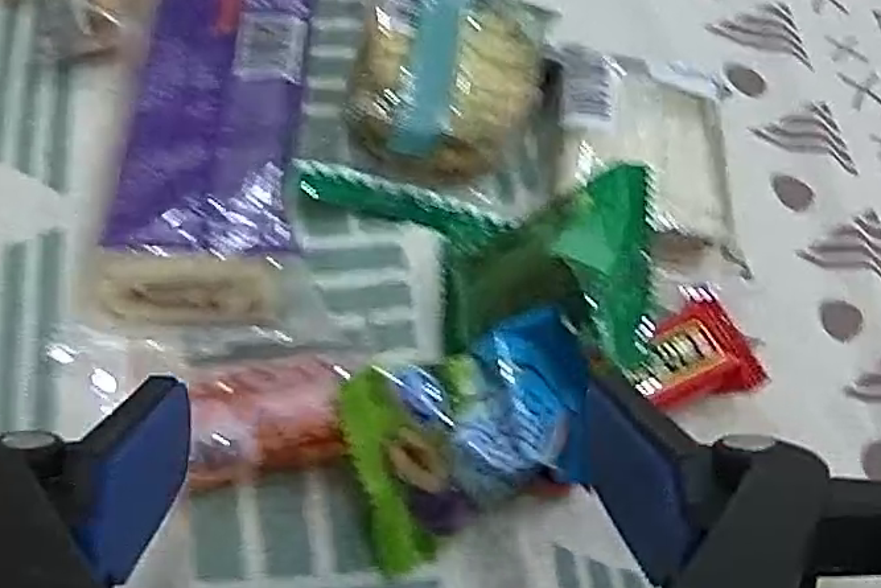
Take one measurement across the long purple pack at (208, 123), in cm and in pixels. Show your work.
True size ~ 4.0 cm
Opposite edges: (131, 119), (298, 129)
Size in pixels = sqrt((298 - 131)**2 + (129 - 119)**2) = 167 px
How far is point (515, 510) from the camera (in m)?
0.217
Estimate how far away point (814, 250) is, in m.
0.288
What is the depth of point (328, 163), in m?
0.252
